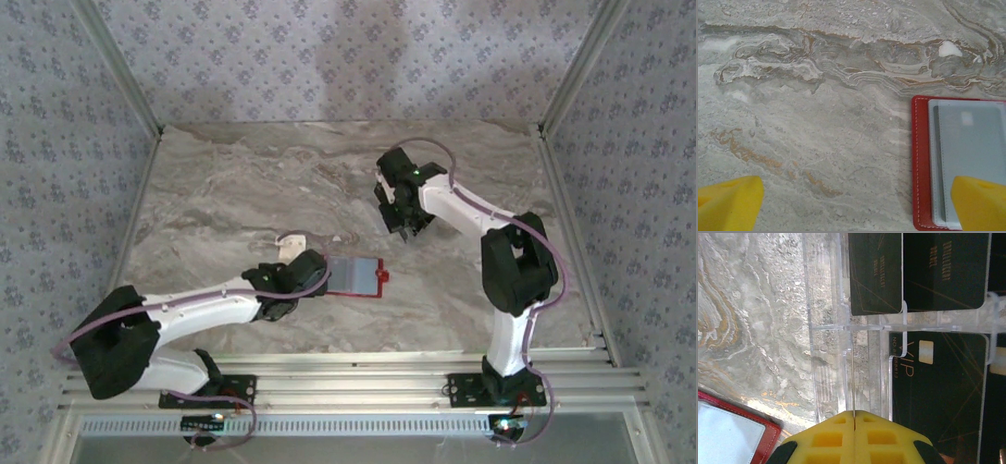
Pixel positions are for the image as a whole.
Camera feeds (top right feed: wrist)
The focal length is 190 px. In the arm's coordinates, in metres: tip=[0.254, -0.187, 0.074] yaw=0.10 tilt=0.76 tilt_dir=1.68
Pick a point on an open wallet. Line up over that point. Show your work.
Open wallet: pixel (920, 164)
Going straight down, the gripper lands at: (857, 183)
Gap right in the image ≈ 0.050 m
Gap up in the image ≈ 0.014 m
Image right, in the arm's axes = (cos(yaw), sin(yaw)) = (cos(0.10), sin(0.10)) = (0.995, 0.100)
Image up, in the arm's axes = (-sin(yaw), cos(yaw)) = (-0.100, 0.995)
Move = gap right · image right + gap up · image up = 0.050 · (0.995, 0.100) + 0.014 · (-0.100, 0.995) = (0.048, 0.019) m
Goal = tip + move = (0.254, -0.187) + (0.048, 0.019) = (0.302, -0.168) m
Distance to move = √(0.048² + 0.019²) = 0.052 m
Lined up to begin with (within 0.02 m)? 0.052 ≥ 0.02, so no
